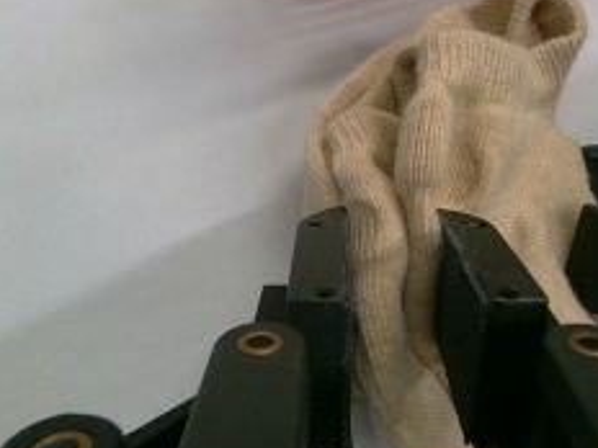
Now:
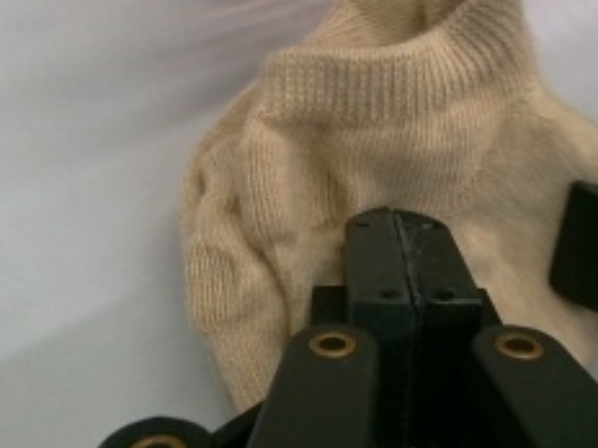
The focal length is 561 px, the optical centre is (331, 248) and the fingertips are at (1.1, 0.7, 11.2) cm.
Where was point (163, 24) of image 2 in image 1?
[255, 15]
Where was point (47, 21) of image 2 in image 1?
[160, 5]
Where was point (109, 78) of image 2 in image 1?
[212, 59]
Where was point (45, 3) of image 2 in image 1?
out of view
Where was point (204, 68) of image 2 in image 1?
[293, 55]
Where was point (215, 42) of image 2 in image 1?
[299, 34]
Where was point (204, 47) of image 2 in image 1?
[290, 38]
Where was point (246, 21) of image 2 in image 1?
[324, 18]
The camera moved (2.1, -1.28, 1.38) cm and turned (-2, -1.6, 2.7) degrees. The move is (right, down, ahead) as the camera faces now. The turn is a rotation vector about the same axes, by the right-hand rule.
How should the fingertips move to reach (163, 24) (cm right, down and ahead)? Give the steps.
Match in image 1: (255, 15)
Lens distortion: small
Corrected for the turn = (255, 15) rotated by (2, 1.6, -2.7) degrees = (258, -4)
Parallax in x = 258 − 163 = 95 px
Pixels from centre = 258 − 331 = -73 px
Depth = (focal length × move right − pixels from centre × move ahead) ÷ parallax = (561 × 2.1 − (-73) × 1.38) ÷ 95 = (1178.1 − (-100.74)) ÷ 95 = 1278.84 ÷ 95 = 13.5 cm
Right of the camera = (x − centre x) × depth ÷ focal length = (163 − 331) × 13.5 ÷ 561 = -4.0 cm
Down from the camera = (y − centre y) × depth ÷ focal length = (24 − 248) × 13.5 ÷ 561 = -5.4 cm
From the fingertips = (right, down, depth) − fingertips = (-4.0, -5.4, 13.5) − (1.1, 0.7, 11.2) = (-5.1, -6.1, 2.3) cm
Between the fingers? no
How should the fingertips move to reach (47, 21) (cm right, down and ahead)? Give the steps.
Match in image 1: (160, 5)
Lens distortion: small
Corrected for the turn = (160, 5) rotated by (2, 1.6, -2.7) degrees = (163, -8)
Parallax in x = 163 − 47 = 116 px
Pixels from centre = 163 − 331 = -168 px
Depth = (focal length × move right − pixels from centre × move ahead) ÷ parallax = (561 × 2.1 − (-168) × 1.38) ÷ 116 = (1178.1 − (-231.84)) ÷ 116 = 1409.94 ÷ 116 = 12.2 cm
Right of the camera = (x − centre x) × depth ÷ focal length = (47 − 331) × 12.2 ÷ 561 = -6.2 cm
Down from the camera = (y − centre y) × depth ÷ focal length = (21 − 248) × 12.2 ÷ 561 = -4.9 cm
From the fingertips = (right, down, depth) − fingertips = (-6.2, -4.9, 12.2) − (1.1, 0.7, 11.2) = (-7.3, -5.6, 1.0) cm
Between the fingers? no
